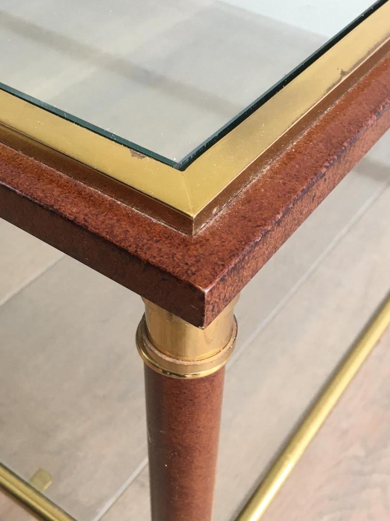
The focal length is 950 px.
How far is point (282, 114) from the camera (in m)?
0.365
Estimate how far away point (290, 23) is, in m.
0.446
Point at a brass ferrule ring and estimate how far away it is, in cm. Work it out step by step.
Position in the image: (182, 364)
Endpoints: (139, 353), (226, 360)
Size in pixels = √((226 - 139)² + (360 - 353)²) = 87 px
Actual size ≈ 3.4 cm
Depth = focal length · actual size / size in pixels = 950 · 3.4 / 87 = 37.1 cm
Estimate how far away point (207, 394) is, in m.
0.383
